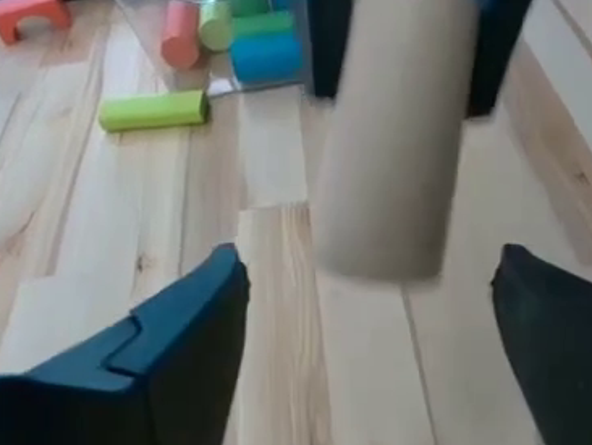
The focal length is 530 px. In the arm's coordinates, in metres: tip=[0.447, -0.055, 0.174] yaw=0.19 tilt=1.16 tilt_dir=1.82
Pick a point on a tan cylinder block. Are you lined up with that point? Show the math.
Tan cylinder block: at (389, 144)
Going straight down, the gripper lands at: (368, 274)
Error right in the picture: about 0.007 m
Error up in the picture: about 0.015 m
Picture right, in the arm's axes = (cos(yaw), sin(yaw)) = (cos(0.19), sin(0.19)) = (0.982, 0.189)
Picture up, in the arm's axes = (-sin(yaw), cos(yaw)) = (-0.189, 0.982)
Move = error right * picture right + error up * picture up = 0.007 * (0.982, 0.189) + 0.015 * (-0.189, 0.982) = (0.004, 0.016) m
Goal = tip + move = (0.447, -0.055) + (0.004, 0.016) = (0.451, -0.039) m
Length of the move = sqrt(0.004^2 + 0.016^2) = 0.016 m
Lined up (within 0.02 m)? 0.016 < 0.02, so yes
